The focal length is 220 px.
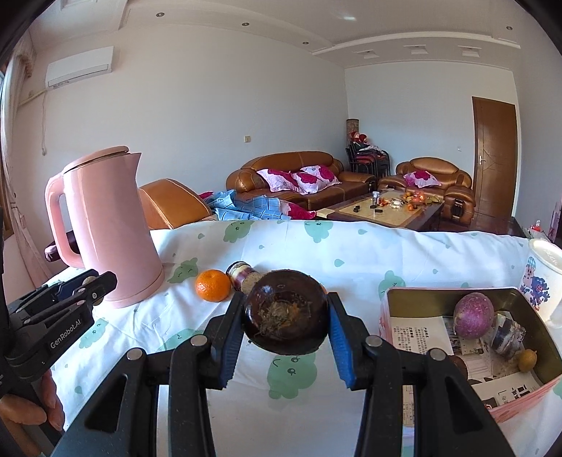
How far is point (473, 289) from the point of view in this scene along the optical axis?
17.0 centimetres

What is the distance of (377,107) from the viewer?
363.8 centimetres

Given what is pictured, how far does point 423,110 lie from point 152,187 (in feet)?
14.016

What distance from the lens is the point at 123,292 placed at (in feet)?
0.851

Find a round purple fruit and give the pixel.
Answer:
(473, 316)

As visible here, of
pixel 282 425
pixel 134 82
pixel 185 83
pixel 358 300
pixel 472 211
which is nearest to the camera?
pixel 282 425

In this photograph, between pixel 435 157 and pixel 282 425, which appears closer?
pixel 282 425

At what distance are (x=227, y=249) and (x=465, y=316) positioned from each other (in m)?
0.339

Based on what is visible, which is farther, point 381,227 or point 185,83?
point 185,83

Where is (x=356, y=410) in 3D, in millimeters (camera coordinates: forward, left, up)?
(124, -59, -142)

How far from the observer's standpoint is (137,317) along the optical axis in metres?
0.240

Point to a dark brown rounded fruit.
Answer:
(284, 318)

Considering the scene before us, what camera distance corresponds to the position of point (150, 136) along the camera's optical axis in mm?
1927

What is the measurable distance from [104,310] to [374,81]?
4.939 metres

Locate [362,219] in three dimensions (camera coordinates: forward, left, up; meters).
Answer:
(1.432, -0.551, 0.064)

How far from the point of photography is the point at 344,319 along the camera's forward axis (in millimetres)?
84

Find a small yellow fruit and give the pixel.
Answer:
[527, 359]

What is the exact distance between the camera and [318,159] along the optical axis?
332.9cm

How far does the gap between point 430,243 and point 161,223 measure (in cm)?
123.3

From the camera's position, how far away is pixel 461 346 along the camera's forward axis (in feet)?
0.493
